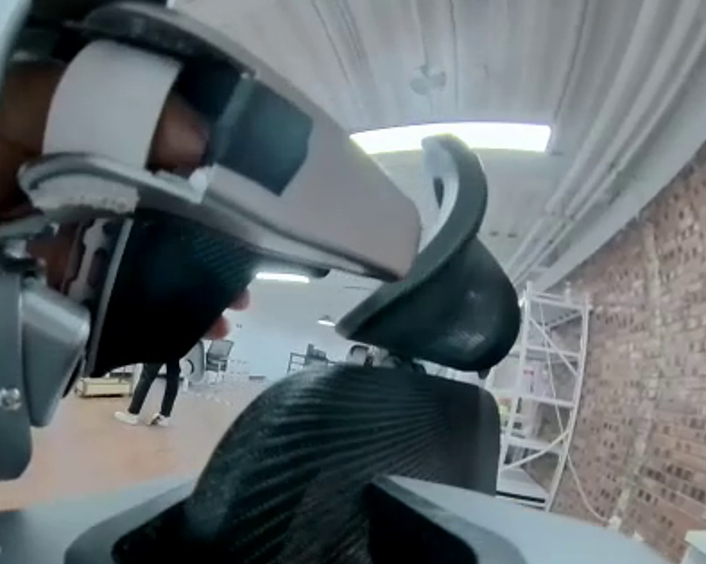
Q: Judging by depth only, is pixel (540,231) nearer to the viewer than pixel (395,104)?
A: nope
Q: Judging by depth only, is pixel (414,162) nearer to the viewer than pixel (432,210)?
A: yep
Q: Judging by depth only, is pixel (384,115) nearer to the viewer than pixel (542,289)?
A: yep
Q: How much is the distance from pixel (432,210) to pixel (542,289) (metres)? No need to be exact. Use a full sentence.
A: A string stretched from pixel (432,210) to pixel (542,289) would measure 1.8 m.
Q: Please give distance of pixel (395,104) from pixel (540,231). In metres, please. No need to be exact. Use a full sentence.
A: The straight-line distance between pixel (395,104) and pixel (540,231) is 1.8 m.
